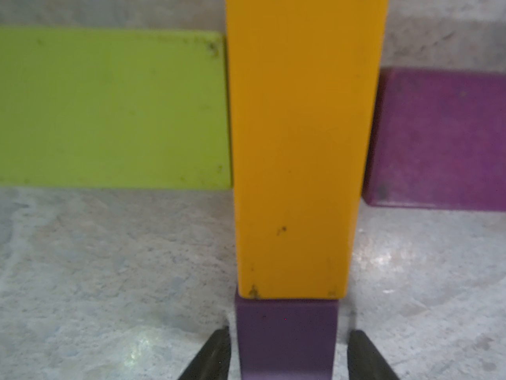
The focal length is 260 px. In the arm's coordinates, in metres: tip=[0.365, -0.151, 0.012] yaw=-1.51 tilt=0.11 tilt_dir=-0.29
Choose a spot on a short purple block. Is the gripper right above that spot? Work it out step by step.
Short purple block: pixel (286, 351)
Where the gripper would land: (290, 339)
Gap right in the image ~ -0.001 m
Gap up in the image ~ 0.013 m, ignoring height (the point only appears below the landing spot because of the viewpoint)
Image right, in the arm's axes = (cos(yaw), sin(yaw)) = (cos(-1.51), sin(-1.51)) = (0.061, -0.998)
Image up, in the arm's axes = (-sin(yaw), cos(yaw)) = (0.998, 0.061)
Move = gap right * image right + gap up * image up = -0.001 * (0.061, -0.998) + 0.013 * (0.998, 0.061) = (0.013, 0.002) m
Goal = tip + move = (0.365, -0.151) + (0.013, 0.002) = (0.378, -0.149) m
Distance to move = sqrt(0.013**2 + 0.002**2) = 0.013 m
Lined up (within 0.02 m)? 0.013 < 0.02, so yes
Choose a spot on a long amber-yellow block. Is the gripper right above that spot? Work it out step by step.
Long amber-yellow block: pixel (303, 125)
Where the gripper would land: (290, 339)
Gap right in the image ~ 0.002 m
Gap up in the image ~ 0.074 m
Image right, in the arm's axes = (cos(yaw), sin(yaw)) = (cos(-1.51), sin(-1.51)) = (0.061, -0.998)
Image up, in the arm's axes = (-sin(yaw), cos(yaw)) = (0.998, 0.061)
Move = gap right * image right + gap up * image up = 0.002 * (0.061, -0.998) + 0.074 * (0.998, 0.061) = (0.074, 0.003) m
Goal = tip + move = (0.365, -0.151) + (0.074, 0.003) = (0.439, -0.148) m
Distance to move = sqrt(0.074**2 + 0.003**2) = 0.074 m
Lined up (within 0.02 m)? 0.074 >= 0.02, so no
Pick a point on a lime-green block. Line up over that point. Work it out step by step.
Lime-green block: pixel (81, 108)
Where the gripper would land: (290, 339)
Gap right in the image ~ -0.041 m
Gap up in the image ~ 0.078 m
Image right, in the arm's axes = (cos(yaw), sin(yaw)) = (cos(-1.51), sin(-1.51)) = (0.061, -0.998)
Image up, in the arm's axes = (-sin(yaw), cos(yaw)) = (0.998, 0.061)
Move = gap right * image right + gap up * image up = -0.041 * (0.061, -0.998) + 0.078 * (0.998, 0.061) = (0.075, 0.046) m
Goal = tip + move = (0.365, -0.151) + (0.075, 0.046) = (0.440, -0.105) m
Distance to move = sqrt(0.075**2 + 0.046**2) = 0.088 m
Lined up to begin with (within 0.02 m)? 0.088 >= 0.02, so no
